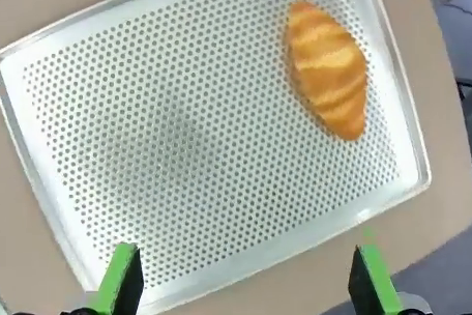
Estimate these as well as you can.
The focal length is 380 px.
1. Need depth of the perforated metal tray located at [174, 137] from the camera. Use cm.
Roughly 35.6 centimetres from the viewpoint.
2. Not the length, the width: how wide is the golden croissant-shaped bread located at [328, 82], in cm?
7.0 centimetres or so.
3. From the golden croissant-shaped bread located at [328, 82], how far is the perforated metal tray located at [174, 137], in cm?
Looks like 15.5 centimetres.
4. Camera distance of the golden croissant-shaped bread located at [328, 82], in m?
Roughly 0.337 metres from the viewpoint.
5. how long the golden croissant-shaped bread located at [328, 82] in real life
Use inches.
Maybe 5.3 inches.
